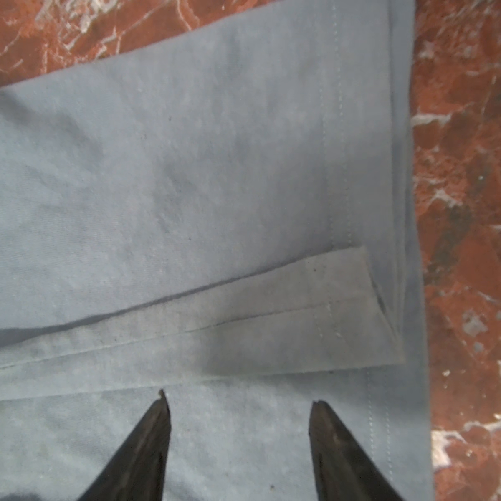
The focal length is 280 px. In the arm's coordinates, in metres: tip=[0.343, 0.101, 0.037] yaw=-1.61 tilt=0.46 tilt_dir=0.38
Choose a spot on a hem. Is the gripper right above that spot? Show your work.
Hem: at (289, 331)
Where the gripper would land: (245, 378)
Error right in the picture ≈ 0.018 m
Error up in the picture ≈ 0.021 m
Picture right, in the arm's axes = (cos(yaw), sin(yaw)) = (cos(-1.61), sin(-1.61)) = (-0.039, -0.999)
Picture up, in the arm's axes = (-sin(yaw), cos(yaw)) = (0.999, -0.039)
Move = error right · picture right + error up · picture up = 0.018 · (-0.039, -0.999) + 0.021 · (0.999, -0.039) = (0.020, -0.019) m
New position = tip + move = (0.343, 0.101) + (0.020, -0.019) = (0.363, 0.082) m
Length of the move = √(0.020² + (-0.019)²) = 0.028 m
Lined up (within 0.02 m)? 0.028 ≥ 0.02, so no
